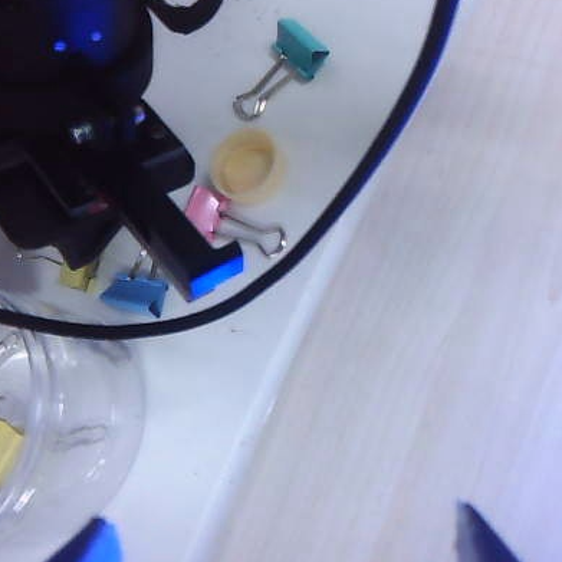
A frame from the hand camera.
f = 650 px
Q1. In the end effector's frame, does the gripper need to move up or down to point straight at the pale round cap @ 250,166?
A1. down

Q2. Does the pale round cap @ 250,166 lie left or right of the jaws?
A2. left

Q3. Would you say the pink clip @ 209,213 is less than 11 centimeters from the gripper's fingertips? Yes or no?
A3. No

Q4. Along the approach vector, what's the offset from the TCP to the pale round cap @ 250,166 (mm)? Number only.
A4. 215

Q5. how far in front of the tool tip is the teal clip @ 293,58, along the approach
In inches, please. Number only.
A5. 9.7

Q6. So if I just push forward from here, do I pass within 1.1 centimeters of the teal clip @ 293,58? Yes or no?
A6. No

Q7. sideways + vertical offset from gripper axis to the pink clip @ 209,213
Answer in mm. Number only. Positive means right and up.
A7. [-54, -41]

